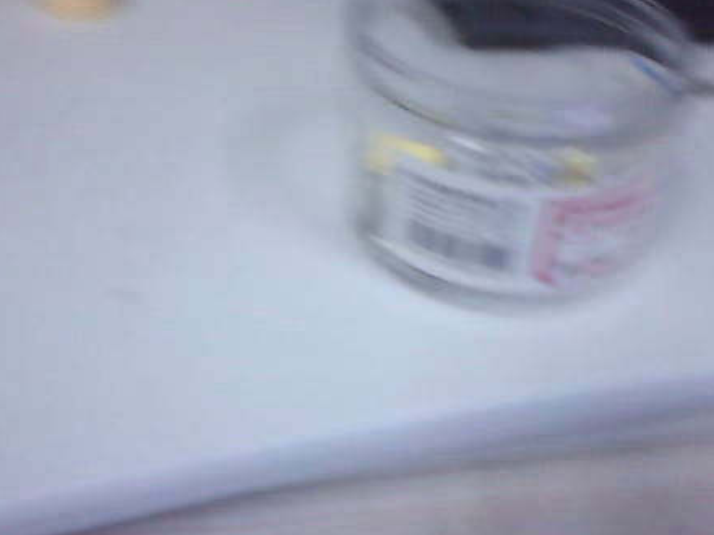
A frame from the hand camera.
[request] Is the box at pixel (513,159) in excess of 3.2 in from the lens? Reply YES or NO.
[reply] YES
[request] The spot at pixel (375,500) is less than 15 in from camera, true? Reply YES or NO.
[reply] YES
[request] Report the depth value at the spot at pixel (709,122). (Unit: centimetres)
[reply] Close to 30.9 cm.
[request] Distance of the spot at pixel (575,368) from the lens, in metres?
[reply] It's about 0.204 m away.
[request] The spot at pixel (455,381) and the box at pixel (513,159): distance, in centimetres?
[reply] Just about 6.1 cm.
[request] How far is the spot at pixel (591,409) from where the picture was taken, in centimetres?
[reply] 20.3 cm.
